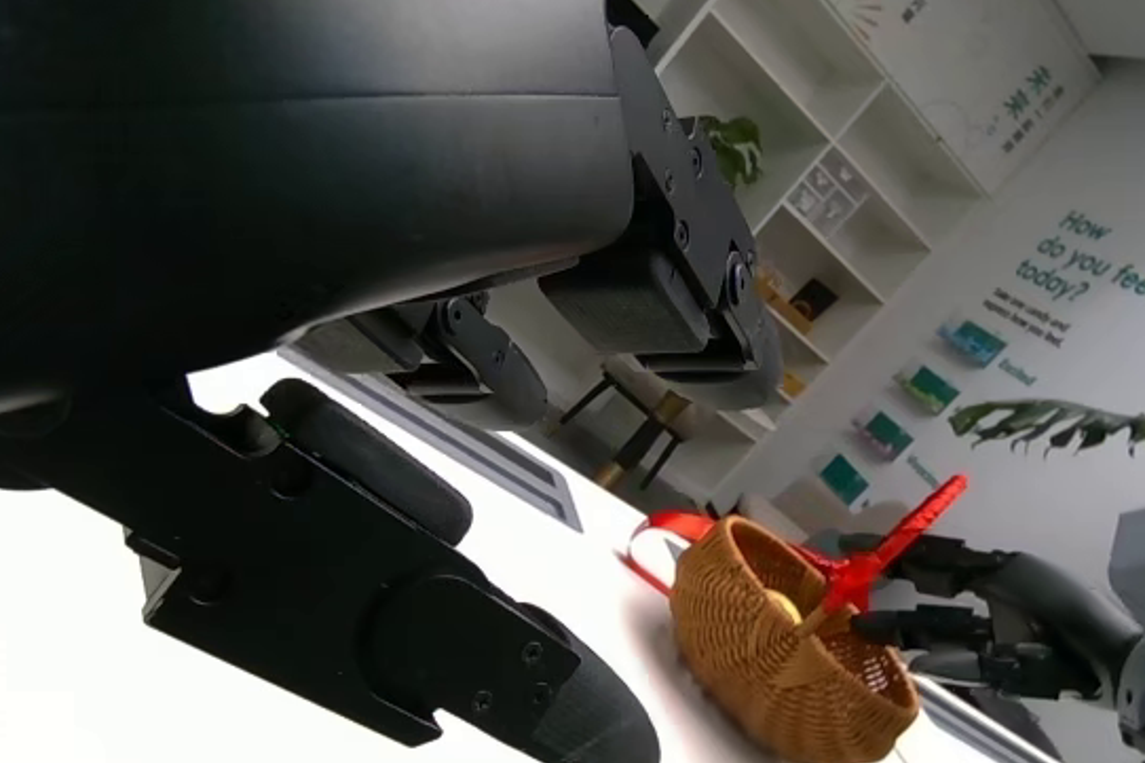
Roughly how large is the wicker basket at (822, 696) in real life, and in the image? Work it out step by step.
Physical size ≈ 17.3 cm
Edges: (687, 550), (879, 758)
Size in the image = √((879 − 687)² + (758 − 550)²) = 283 px
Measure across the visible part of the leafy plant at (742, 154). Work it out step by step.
Physical size ≈ 29.3 cm
Edges: (726, 122), (755, 180)
Size in the image = √((755 − 726)² + (180 − 122)²) = 65 px
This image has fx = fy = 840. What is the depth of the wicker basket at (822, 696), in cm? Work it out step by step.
Distance = focal length × physical size ÷ size in the image = 840 × 17.3 ÷ 283 = 51.3 cm
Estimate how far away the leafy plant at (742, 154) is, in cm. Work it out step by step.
Distance = focal length × physical size ÷ size in the image = 840 × 29.3 ÷ 65 = 378.6 cm
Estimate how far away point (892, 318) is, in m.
3.875
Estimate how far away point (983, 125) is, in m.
3.627
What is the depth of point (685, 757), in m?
0.464
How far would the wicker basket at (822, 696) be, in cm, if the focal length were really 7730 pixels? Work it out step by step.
Distance = focal length × physical size ÷ size in the image = 7730 × 17.3 ÷ 283 = 472.5 cm
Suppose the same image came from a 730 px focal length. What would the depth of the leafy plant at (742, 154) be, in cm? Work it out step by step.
Distance = focal length × physical size ÷ size in the image = 730 × 29.3 ÷ 65 = 329.1 cm
